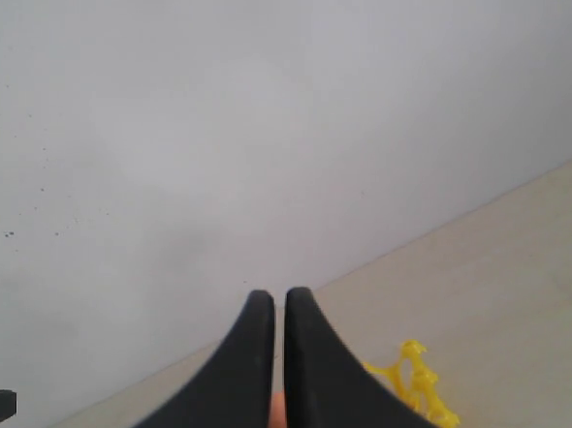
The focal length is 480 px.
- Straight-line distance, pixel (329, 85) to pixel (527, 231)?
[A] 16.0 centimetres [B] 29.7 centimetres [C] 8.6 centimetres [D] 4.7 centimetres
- [B]
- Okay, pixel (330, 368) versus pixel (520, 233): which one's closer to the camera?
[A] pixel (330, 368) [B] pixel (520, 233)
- [A]
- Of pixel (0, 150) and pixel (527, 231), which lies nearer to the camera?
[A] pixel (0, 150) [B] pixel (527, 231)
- [B]
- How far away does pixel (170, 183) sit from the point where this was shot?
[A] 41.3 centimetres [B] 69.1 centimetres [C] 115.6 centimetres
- [B]
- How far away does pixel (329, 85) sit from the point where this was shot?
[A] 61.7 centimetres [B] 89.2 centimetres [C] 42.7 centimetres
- [A]
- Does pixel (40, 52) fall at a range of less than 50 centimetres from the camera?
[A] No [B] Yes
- [A]
